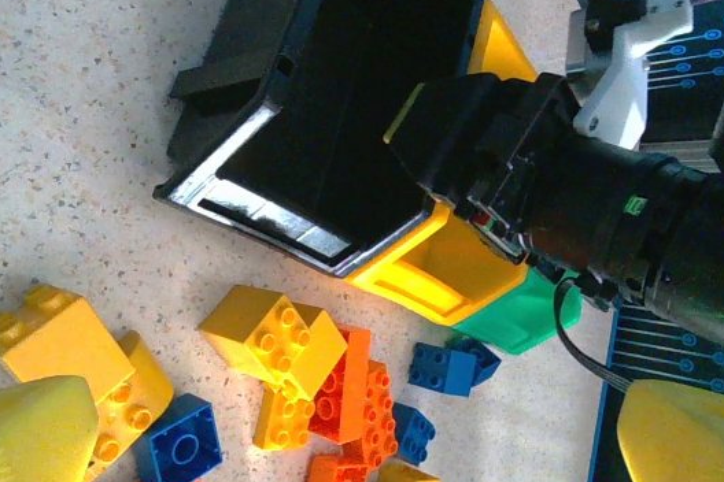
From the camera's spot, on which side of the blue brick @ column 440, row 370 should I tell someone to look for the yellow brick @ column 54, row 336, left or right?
left
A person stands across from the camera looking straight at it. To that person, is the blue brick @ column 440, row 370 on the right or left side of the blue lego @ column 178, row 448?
left
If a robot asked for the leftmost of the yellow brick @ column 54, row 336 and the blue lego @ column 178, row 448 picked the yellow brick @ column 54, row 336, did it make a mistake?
no
